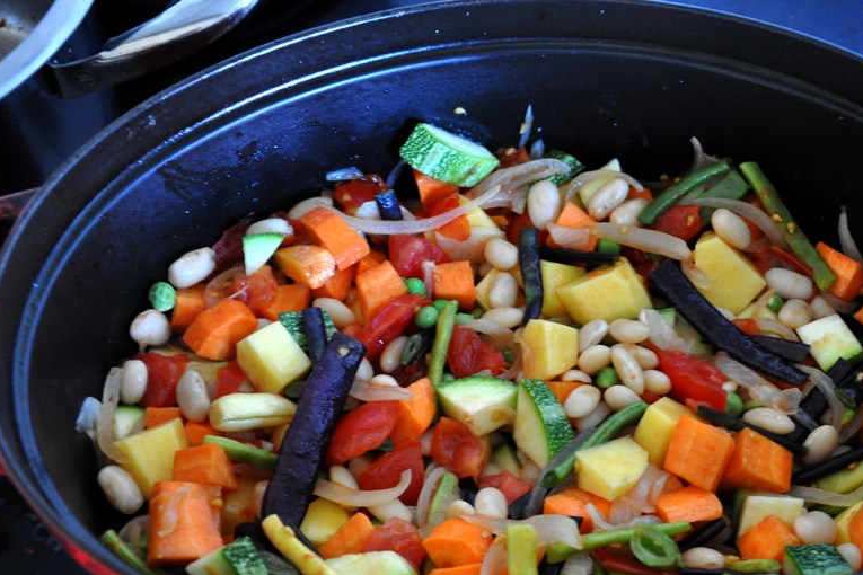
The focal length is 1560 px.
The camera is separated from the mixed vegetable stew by forty-nine centimetres.
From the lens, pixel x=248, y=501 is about forty-eight centimetres away.
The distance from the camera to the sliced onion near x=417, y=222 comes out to fifty-four centimetres.
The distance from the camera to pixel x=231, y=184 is fifty-three centimetres.
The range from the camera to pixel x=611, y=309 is fifty-three centimetres.
